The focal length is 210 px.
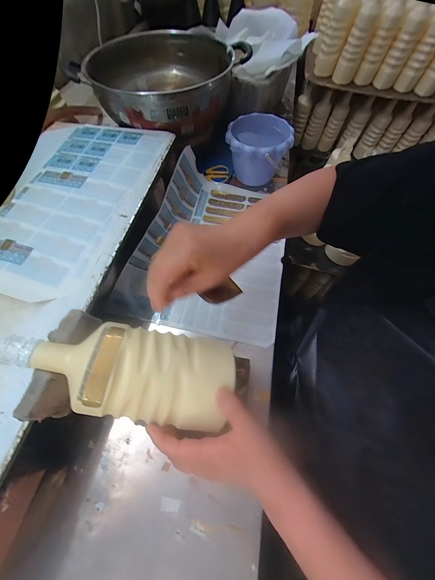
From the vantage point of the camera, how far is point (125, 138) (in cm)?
43.9

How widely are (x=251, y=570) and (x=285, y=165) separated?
32.18 inches

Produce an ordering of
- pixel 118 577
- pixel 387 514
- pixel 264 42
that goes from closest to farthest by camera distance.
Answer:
1. pixel 387 514
2. pixel 118 577
3. pixel 264 42

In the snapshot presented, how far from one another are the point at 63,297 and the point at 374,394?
1.281 feet

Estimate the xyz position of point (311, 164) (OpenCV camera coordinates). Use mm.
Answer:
(473, -632, 1046)

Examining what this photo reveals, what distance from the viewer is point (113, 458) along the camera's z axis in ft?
1.047

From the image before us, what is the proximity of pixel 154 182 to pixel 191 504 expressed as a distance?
525 millimetres

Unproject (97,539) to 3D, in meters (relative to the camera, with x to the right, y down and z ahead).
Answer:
(-0.161, 0.333, 0.279)

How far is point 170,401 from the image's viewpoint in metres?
0.232

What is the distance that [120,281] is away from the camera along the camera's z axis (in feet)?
1.388

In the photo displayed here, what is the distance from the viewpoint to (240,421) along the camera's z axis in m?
0.229

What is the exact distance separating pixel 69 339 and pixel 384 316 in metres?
0.341

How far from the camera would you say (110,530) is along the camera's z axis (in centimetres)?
28.2

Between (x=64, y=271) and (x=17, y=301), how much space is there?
0.072 m

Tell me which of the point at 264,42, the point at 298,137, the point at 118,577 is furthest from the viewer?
the point at 298,137

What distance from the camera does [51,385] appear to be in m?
0.229

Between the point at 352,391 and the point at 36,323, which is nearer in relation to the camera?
the point at 352,391

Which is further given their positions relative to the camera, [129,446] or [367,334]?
[129,446]

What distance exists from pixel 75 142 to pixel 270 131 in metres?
0.451

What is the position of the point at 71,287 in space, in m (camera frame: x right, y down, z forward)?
(-0.209, -0.003, 0.298)

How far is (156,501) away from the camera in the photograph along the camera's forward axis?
295 millimetres

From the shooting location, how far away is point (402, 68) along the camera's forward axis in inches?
33.98

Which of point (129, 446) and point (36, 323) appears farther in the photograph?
point (129, 446)
